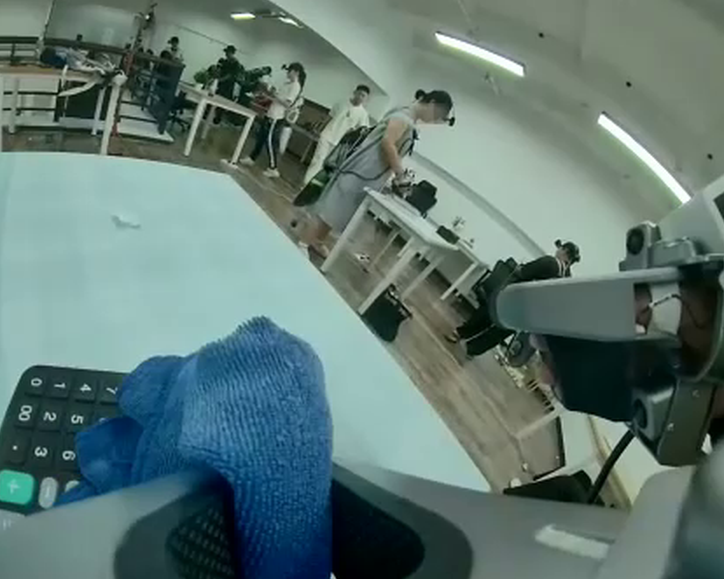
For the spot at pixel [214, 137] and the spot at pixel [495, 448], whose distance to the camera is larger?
spot at pixel [214, 137]
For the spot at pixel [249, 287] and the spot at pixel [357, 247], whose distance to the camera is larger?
spot at pixel [357, 247]
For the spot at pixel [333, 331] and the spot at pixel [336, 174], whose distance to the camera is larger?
spot at pixel [336, 174]
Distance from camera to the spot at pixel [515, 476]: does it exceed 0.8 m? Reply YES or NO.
YES
